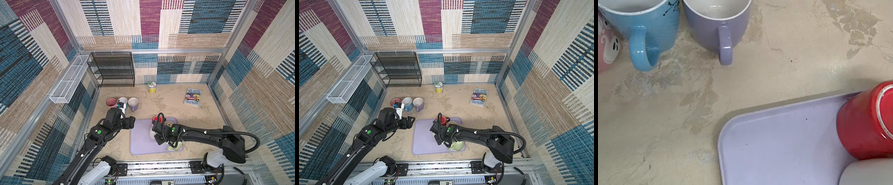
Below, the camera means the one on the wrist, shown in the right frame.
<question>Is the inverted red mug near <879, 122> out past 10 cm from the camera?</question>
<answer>yes</answer>
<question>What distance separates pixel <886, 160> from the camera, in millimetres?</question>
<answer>That's 262 mm.</answer>
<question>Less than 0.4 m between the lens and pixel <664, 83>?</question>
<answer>yes</answer>
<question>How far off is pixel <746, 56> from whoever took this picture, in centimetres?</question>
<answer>That's 36.6 cm.</answer>
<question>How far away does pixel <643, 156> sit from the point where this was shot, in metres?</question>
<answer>Roughly 0.313 m.</answer>
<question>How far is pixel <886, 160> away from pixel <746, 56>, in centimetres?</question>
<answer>~23.0 cm</answer>
